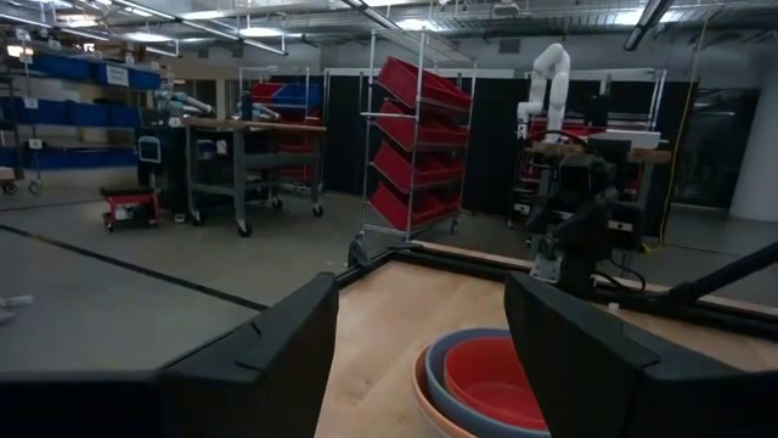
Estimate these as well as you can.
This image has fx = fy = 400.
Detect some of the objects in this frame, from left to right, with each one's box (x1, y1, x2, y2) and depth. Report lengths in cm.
- gray workbench: [0, 231, 256, 372], 191.9 cm
- blue storage bin: [0, 97, 68, 125], 374.4 cm
- blue storage bin: [32, 54, 90, 80], 377.4 cm
- blue storage bin: [69, 102, 111, 127], 396.9 cm
- blue storage bin: [109, 106, 141, 128], 428.8 cm
- blue storage bin: [129, 69, 162, 90], 448.2 cm
- red storage bin: [252, 83, 284, 103], 440.8 cm
- blue storage bin: [272, 83, 322, 108], 439.6 cm
- red storage bin: [277, 165, 314, 182], 415.9 cm
- red storage bin: [277, 141, 317, 155], 401.3 cm
- red storage bin: [371, 181, 458, 230], 327.9 cm
- red storage bin: [373, 141, 463, 193], 322.8 cm
- red storage bin: [376, 100, 468, 151], 309.4 cm
- red storage bin: [377, 57, 470, 112], 286.0 cm
- orange bowl: [412, 347, 477, 438], 32.7 cm
- gray bowl: [425, 328, 551, 438], 27.1 cm
- red bowl: [444, 337, 547, 431], 37.1 cm

